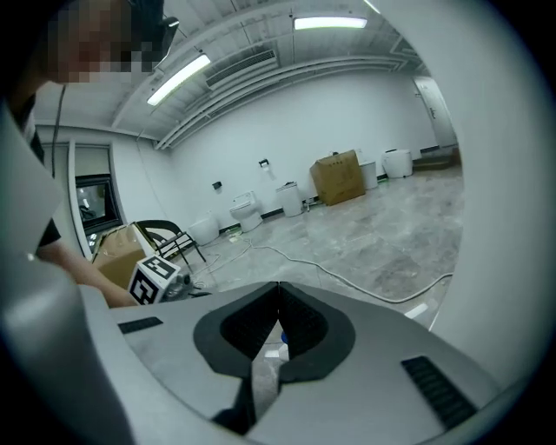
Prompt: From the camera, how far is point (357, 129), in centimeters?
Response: The camera is 213.8 centimeters from point (357, 129).

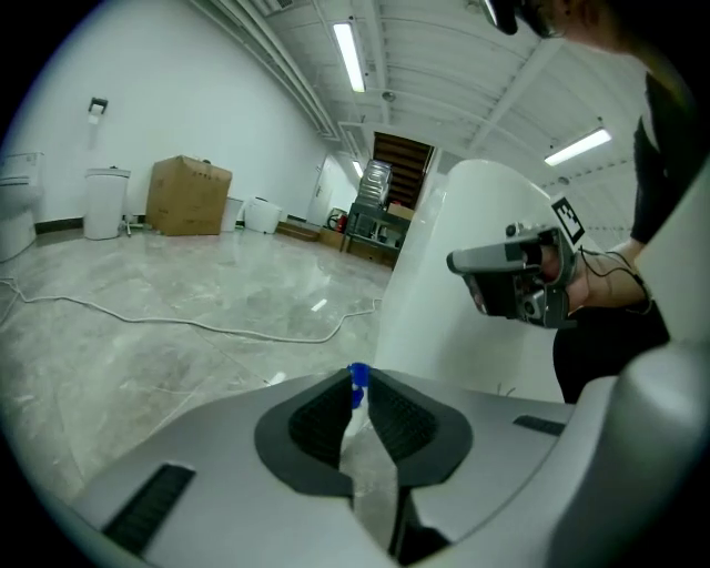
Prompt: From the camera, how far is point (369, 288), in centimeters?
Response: The camera is 131.3 centimeters from point (369, 288).

